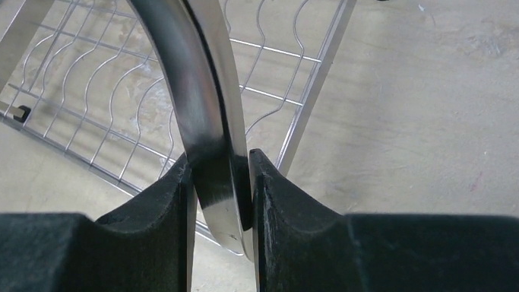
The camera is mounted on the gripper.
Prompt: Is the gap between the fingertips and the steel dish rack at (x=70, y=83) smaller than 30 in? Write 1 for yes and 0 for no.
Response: 1

